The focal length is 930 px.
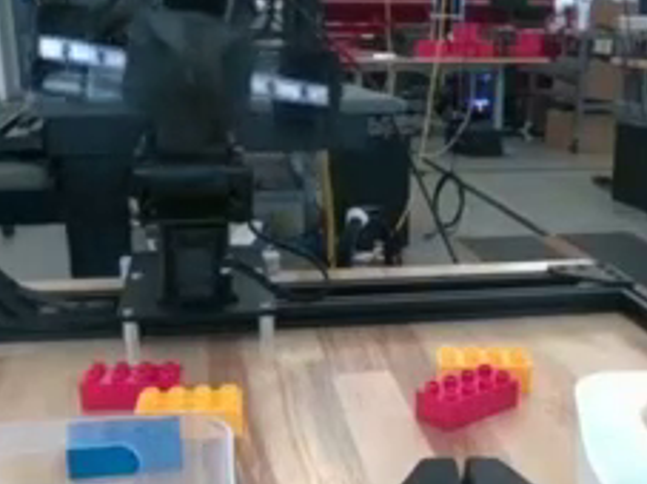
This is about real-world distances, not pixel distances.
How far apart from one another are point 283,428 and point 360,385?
86 mm

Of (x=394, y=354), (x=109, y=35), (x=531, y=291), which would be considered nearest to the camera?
(x=109, y=35)

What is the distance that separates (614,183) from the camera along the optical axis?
5.319 meters

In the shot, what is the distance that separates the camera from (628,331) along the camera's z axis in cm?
73.9

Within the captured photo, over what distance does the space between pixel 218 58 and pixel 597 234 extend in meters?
4.163

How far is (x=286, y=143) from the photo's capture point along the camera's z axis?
1.958ft

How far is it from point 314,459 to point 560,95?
17.058 ft

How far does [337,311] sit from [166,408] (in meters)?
0.233

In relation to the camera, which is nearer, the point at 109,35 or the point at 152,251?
the point at 109,35

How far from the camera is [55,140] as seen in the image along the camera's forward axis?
1.114 meters

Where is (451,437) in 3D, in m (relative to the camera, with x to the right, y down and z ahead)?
(0.079, 0.120, 0.554)

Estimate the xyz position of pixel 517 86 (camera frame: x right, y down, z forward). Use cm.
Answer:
(115.4, -90.5, 550.9)

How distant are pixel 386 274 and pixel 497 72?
4731mm

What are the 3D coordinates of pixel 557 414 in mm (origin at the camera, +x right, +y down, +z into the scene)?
(153, 112, 584)

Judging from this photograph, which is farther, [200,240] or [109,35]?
[200,240]

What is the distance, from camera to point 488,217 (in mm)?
4856

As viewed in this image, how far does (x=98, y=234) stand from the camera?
3.749 ft

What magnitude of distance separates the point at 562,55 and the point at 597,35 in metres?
0.213

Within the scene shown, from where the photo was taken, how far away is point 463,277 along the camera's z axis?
2.769ft

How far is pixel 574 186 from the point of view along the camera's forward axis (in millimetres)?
5368

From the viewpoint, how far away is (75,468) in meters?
0.394

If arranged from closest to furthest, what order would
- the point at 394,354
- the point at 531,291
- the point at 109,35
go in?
1. the point at 109,35
2. the point at 394,354
3. the point at 531,291
